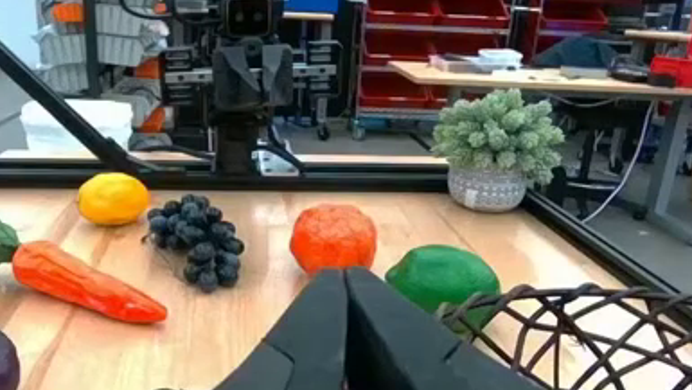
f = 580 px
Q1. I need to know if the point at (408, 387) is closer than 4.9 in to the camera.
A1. Yes.

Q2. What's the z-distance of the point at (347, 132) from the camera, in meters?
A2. Depth: 4.688 m.

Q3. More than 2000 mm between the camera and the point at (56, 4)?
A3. Yes.

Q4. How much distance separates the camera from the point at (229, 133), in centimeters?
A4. Roughly 72.6 cm from the viewpoint.

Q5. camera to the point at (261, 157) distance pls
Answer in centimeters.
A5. Maybe 78.7 cm.

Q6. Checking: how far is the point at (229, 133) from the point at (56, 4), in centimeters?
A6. They're about 212.7 cm apart.

